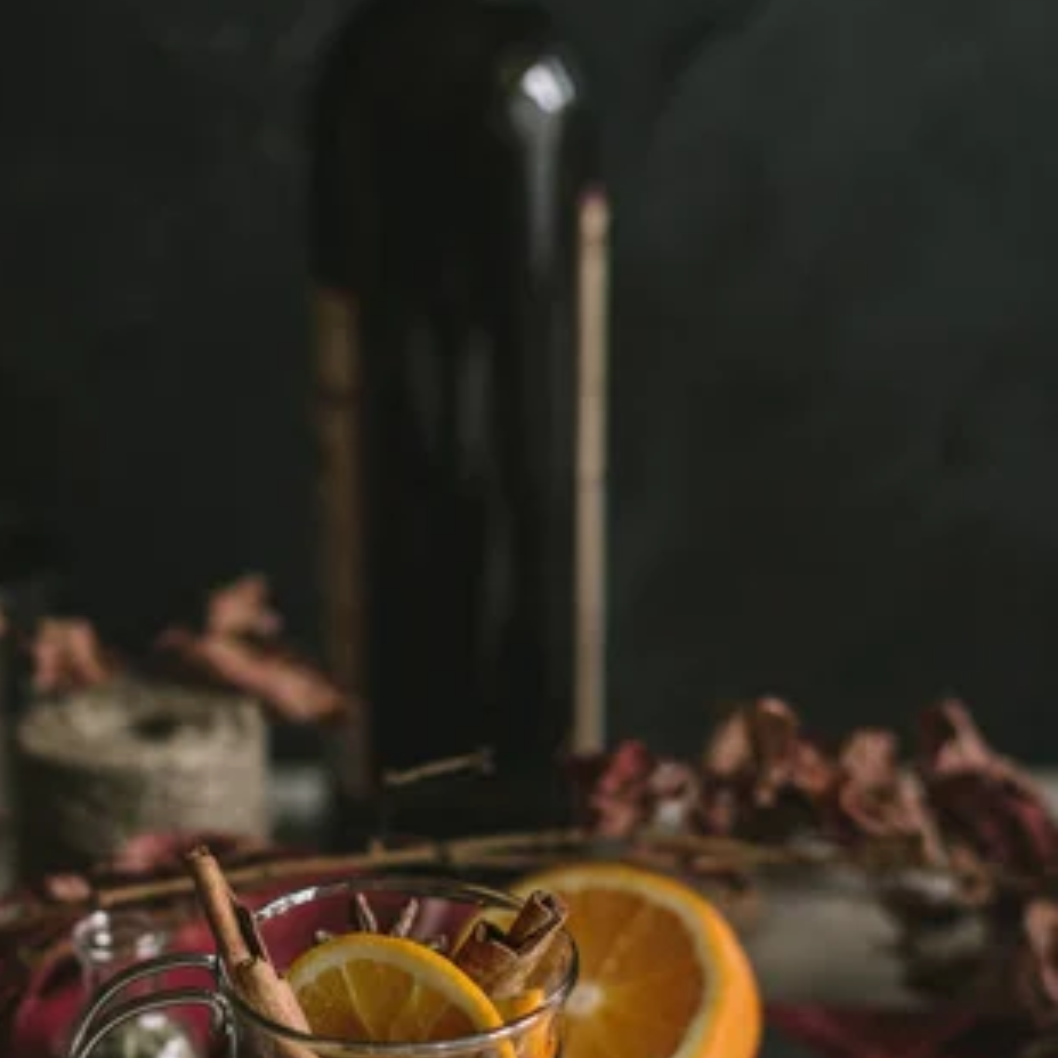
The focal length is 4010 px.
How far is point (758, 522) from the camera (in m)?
1.20
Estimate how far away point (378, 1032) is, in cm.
81.8
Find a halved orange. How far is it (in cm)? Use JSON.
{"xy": [648, 1015], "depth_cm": 92.4}
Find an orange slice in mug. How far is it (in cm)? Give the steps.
Location: (392, 994)
Edges: (292, 967), (511, 1049)
Apparent size = sqrt((511 - 292)**2 + (1049 - 967)**2) = 234 px
Physical size ~ 4.8 cm
Depth = focal length * physical size / apparent size = 4010 * 4.8 / 234 = 82.3 cm
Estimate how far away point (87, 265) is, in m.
1.16
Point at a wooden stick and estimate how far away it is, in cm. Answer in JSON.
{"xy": [258, 974], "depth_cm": 80.6}
